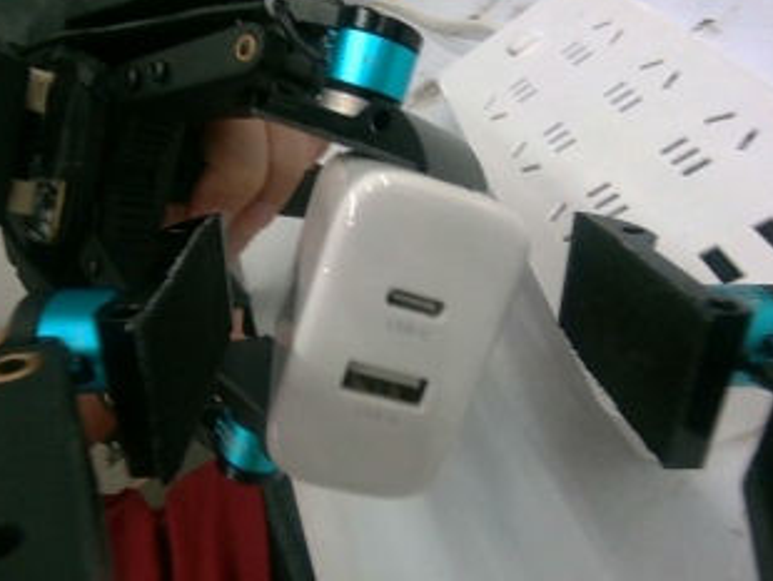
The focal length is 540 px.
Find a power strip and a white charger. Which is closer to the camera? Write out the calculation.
Power strip: pixel (624, 125), depth ≈ 18.7 cm
White charger: pixel (410, 263), depth ≈ 7.2 cm
Depths: 7.2 < 18.7
Closer to the camera: white charger
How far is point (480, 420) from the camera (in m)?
0.19
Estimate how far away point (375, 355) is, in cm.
7.5
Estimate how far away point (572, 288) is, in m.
0.11
